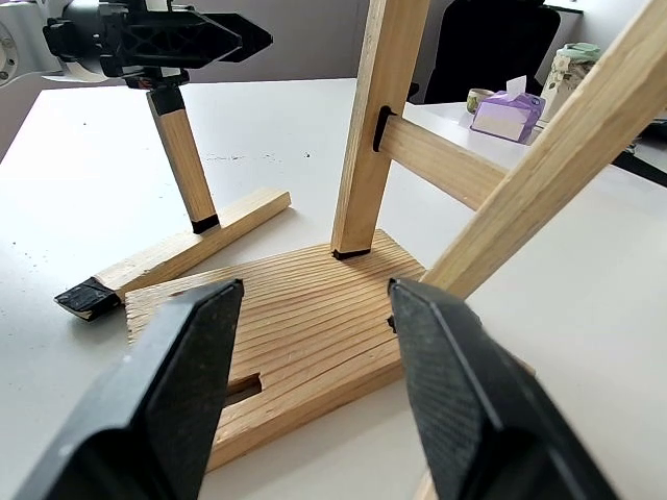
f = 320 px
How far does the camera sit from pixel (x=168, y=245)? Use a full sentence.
The distance between the lens and pixel (x=168, y=245) is 27.7 centimetres.
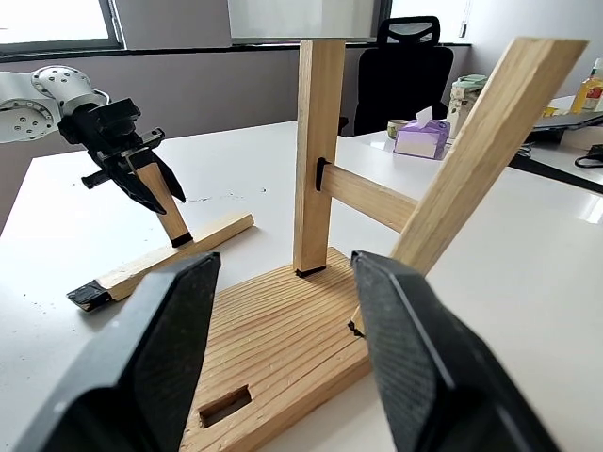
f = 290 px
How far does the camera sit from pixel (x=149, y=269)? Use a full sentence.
The distance between the lens and pixel (x=149, y=269) is 32.0 centimetres.
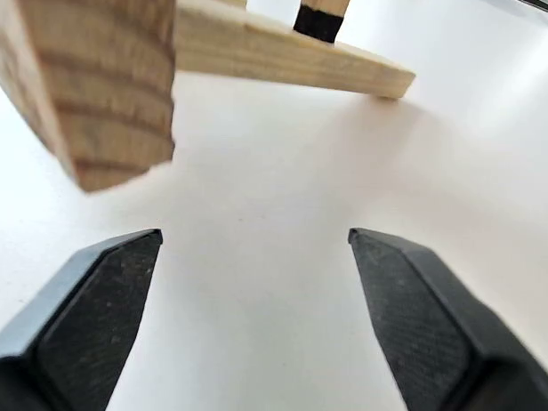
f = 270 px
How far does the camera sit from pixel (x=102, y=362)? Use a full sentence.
The distance between the lens and pixel (x=102, y=362) is 6.2 centimetres.
